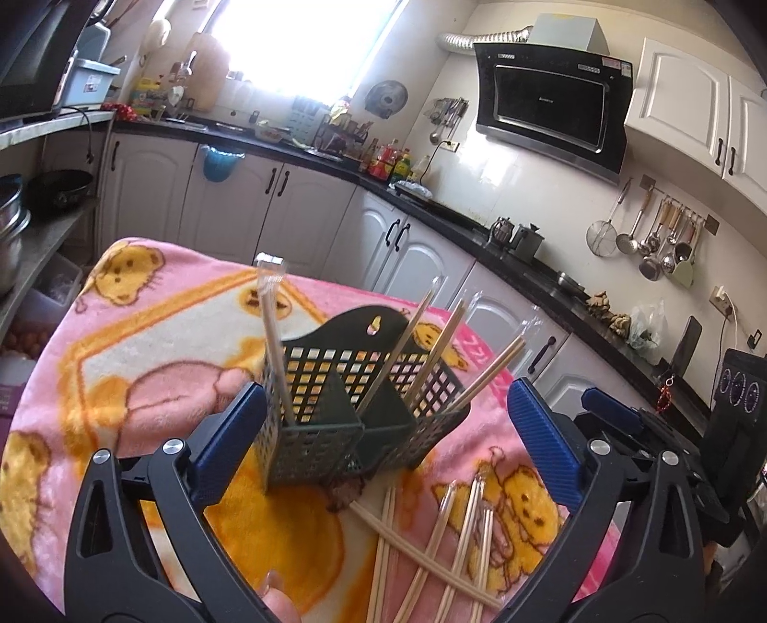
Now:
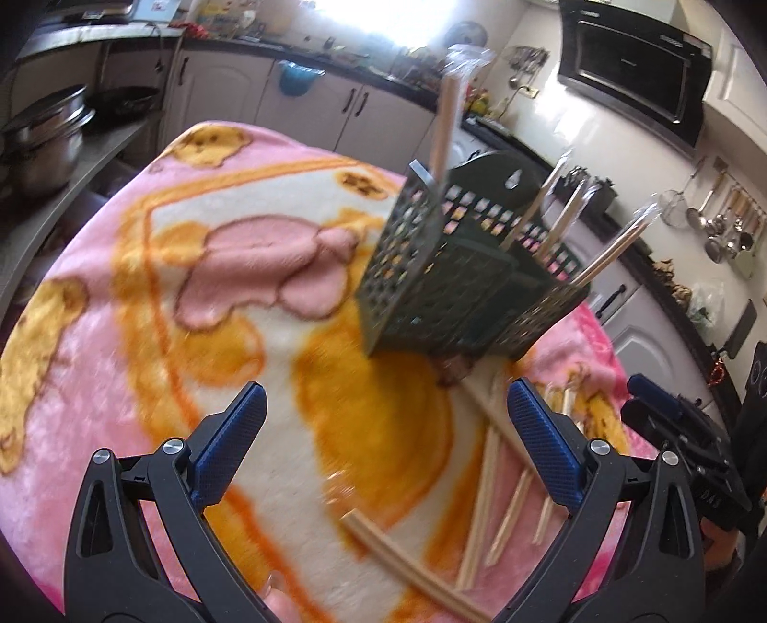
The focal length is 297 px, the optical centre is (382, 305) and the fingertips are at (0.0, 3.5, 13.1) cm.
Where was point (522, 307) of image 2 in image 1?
[395, 443]
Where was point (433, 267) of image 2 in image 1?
[286, 445]
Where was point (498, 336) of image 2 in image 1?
[383, 461]
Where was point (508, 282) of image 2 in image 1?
[365, 435]
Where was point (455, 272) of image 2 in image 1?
[309, 442]
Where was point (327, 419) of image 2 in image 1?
[237, 547]
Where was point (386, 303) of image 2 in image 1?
[266, 459]
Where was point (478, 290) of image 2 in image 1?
[339, 446]
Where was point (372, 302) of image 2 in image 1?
[260, 452]
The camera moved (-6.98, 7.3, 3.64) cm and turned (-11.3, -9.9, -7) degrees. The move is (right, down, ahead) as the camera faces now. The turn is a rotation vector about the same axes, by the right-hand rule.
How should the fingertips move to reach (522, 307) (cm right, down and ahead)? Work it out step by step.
Match in image 1: (395, 443)
Lens distortion: too large to triangulate
Depth ≈ 21.7 cm
Right of the camera ≈ 11.1 cm
Down from the camera ≈ 0.2 cm
From the fingertips = (right, down, depth) - fingertips = (11.1, 0.2, 21.7) - (0.0, 3.5, 13.1) = (11.1, -3.3, 8.6) cm
Between the fingers? no
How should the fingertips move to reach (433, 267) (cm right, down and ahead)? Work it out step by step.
Match in image 1: (286, 445)
Lens distortion: too large to triangulate
Depth ≈ 16.6 cm
Right of the camera = (x - centre x) · depth / focal length = (433 - 382) · 16.6 / 297 = 2.9 cm
Down from the camera = (y - centre y) · depth / focal length = (267 - 305) · 16.6 / 297 = -2.1 cm
From the fingertips = (right, down, depth) - fingertips = (2.9, -2.1, 16.6) - (0.0, 3.5, 13.1) = (2.9, -5.6, 3.5) cm
Between the fingers? no
